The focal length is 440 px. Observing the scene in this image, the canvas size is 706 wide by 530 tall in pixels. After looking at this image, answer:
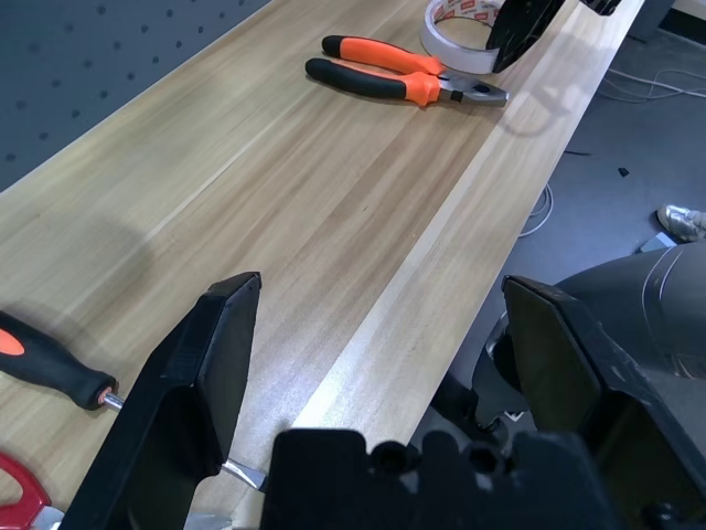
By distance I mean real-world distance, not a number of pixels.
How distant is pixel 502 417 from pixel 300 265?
61.1 centimetres

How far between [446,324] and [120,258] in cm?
19.4

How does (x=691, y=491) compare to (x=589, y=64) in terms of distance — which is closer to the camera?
(x=691, y=491)

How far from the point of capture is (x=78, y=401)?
20.6 centimetres

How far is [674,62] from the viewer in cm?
138.4

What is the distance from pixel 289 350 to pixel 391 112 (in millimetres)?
199

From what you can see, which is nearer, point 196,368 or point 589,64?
point 196,368

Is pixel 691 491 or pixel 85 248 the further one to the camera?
pixel 85 248

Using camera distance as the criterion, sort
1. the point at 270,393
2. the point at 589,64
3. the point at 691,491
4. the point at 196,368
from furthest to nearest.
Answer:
the point at 589,64 > the point at 270,393 > the point at 196,368 > the point at 691,491

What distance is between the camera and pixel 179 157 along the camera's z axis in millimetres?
295

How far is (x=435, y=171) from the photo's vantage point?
0.302 metres

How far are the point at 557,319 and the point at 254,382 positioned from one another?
168 millimetres

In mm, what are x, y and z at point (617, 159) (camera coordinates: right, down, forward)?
(722, -283, 1161)

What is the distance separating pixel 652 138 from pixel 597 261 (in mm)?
492

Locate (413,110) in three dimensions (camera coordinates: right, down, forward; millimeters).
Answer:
(48, -117, 331)

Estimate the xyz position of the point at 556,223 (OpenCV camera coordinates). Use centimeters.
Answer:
(49.8, -9.8, 104.2)

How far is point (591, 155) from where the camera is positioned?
3.824 ft

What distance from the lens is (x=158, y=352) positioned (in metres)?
0.087

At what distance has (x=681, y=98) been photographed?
4.254 feet

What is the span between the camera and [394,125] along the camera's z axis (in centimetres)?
32.2

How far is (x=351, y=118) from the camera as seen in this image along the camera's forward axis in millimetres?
323

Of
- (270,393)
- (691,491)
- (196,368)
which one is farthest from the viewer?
(270,393)

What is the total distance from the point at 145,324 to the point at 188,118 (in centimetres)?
15.8
